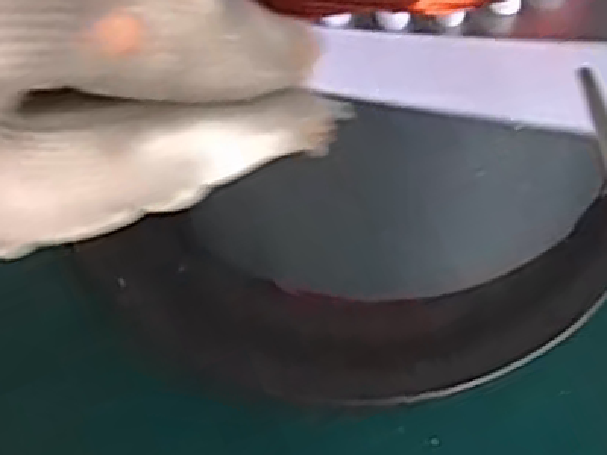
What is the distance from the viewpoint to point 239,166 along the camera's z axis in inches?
7.24

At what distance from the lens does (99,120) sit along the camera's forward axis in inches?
7.01

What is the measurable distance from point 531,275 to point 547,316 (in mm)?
13

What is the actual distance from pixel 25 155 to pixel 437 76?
0.073 meters

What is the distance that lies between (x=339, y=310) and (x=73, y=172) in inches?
5.72

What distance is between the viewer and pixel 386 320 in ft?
1.013

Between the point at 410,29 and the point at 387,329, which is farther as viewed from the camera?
the point at 387,329

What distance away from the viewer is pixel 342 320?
0.311 meters

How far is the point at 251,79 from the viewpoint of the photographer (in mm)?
174

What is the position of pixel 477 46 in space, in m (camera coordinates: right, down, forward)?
(0.032, -0.033, 0.190)

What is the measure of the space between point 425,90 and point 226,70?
1.52 inches

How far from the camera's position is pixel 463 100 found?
7.35 inches

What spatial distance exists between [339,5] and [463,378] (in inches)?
5.85

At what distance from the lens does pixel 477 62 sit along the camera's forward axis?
18.9 cm

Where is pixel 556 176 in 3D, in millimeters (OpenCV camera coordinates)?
(57, -11, 232)

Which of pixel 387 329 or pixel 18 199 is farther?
pixel 387 329

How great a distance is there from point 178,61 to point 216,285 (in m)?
0.161

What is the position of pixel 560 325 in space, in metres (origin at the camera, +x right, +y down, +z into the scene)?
(0.075, 0.029, 0.307)

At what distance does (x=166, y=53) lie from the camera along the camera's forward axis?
0.530ft

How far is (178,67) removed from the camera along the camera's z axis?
16.5 centimetres
